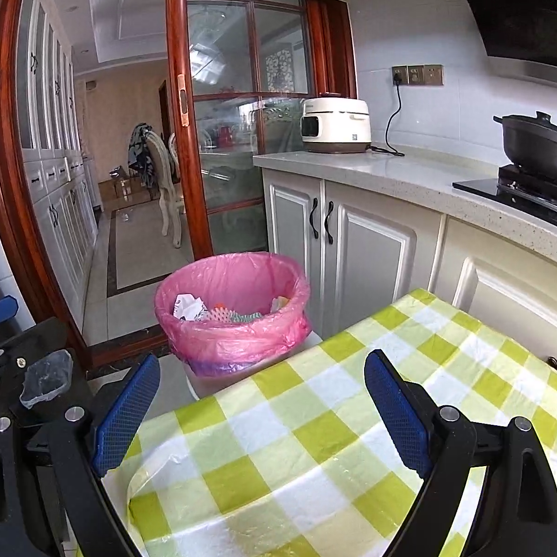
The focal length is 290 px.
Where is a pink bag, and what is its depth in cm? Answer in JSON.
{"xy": [241, 282], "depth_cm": 57.1}
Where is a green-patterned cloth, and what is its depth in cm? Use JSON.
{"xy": [282, 472], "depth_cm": 25.3}
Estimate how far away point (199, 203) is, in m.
1.129
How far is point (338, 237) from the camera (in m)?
0.786
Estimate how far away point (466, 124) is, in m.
0.731
